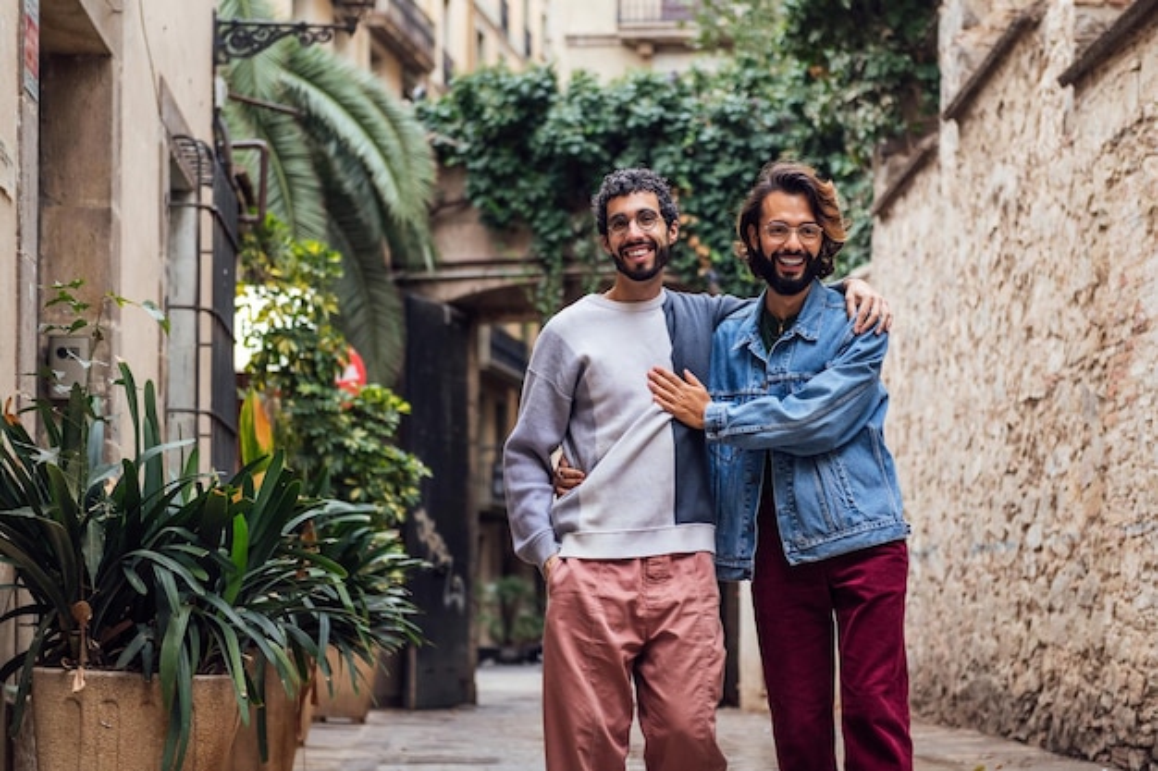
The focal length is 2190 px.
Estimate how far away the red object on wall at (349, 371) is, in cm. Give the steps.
Edge pixels: (355, 350), (342, 391)
Physical span ≈ 31.1 cm
Span in the image = √((355 − 342)² + (391 − 350)²) = 43 px
Distance = focal length × physical span ÷ span in the image = 2190 × 31.1 ÷ 43 = 1583.9 cm
